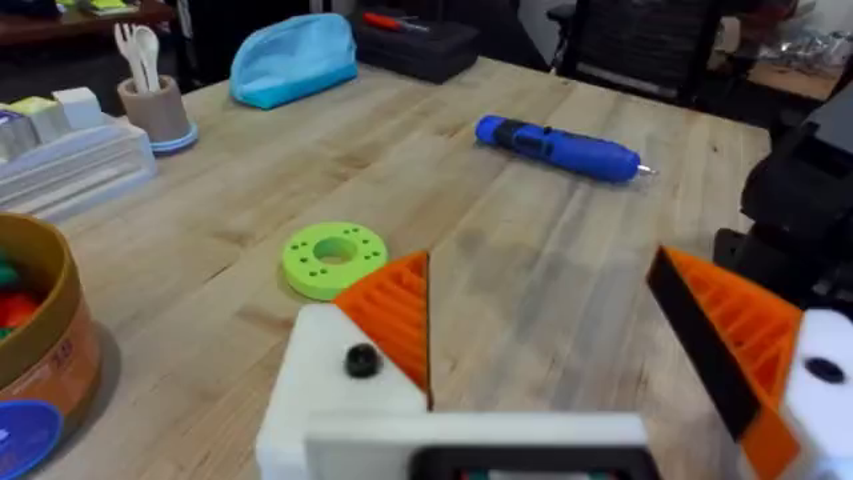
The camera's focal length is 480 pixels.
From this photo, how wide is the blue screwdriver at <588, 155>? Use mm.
Close to 39 mm.
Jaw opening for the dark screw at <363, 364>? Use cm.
1 cm or so.
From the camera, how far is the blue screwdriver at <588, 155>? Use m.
About 0.57 m from the camera.
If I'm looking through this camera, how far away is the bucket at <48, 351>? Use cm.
It's 24 cm away.
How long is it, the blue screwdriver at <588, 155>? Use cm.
around 23 cm
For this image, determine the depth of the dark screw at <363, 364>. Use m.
Somewhere near 0.14 m.
